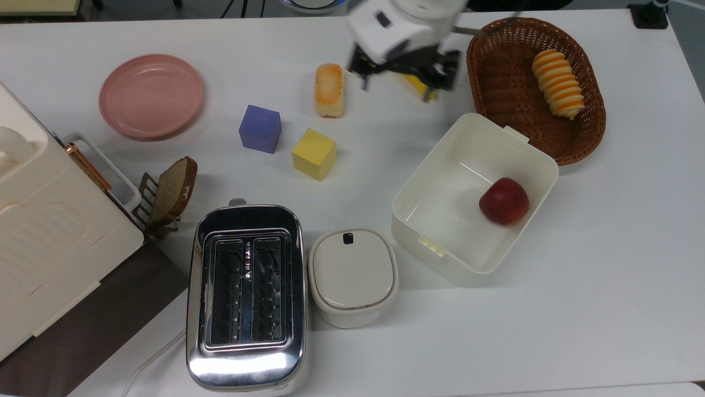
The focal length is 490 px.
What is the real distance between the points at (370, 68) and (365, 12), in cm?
14.3
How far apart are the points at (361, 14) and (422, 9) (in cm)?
6.9
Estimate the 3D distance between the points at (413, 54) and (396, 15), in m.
0.071
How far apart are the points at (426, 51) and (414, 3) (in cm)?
8.9
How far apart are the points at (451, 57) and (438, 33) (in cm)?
10.0
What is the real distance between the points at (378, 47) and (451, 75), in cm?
16.5
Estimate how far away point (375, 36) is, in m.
0.531
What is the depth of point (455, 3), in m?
0.512
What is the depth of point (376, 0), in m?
0.537
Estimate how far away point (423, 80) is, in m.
0.671
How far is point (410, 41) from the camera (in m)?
0.543
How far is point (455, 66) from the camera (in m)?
0.638
